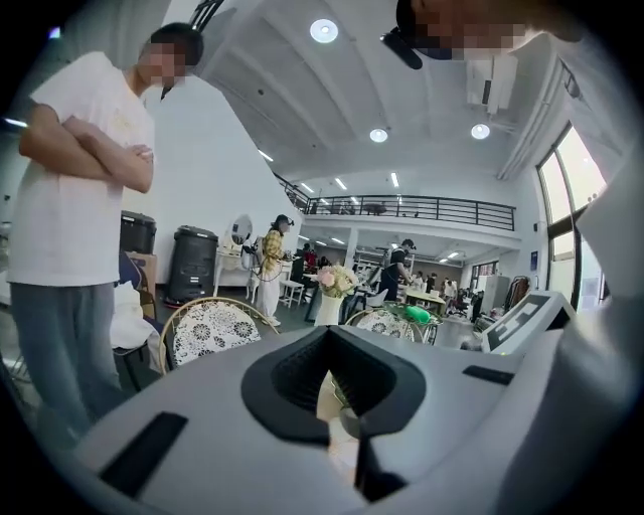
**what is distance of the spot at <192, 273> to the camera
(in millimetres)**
1534 mm, roughly.

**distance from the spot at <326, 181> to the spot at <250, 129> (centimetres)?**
It comes to 363.4 cm.

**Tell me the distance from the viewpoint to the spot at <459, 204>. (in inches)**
The depth is 142.2 in.

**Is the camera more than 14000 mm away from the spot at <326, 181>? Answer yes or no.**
No

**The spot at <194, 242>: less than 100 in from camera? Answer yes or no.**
Yes

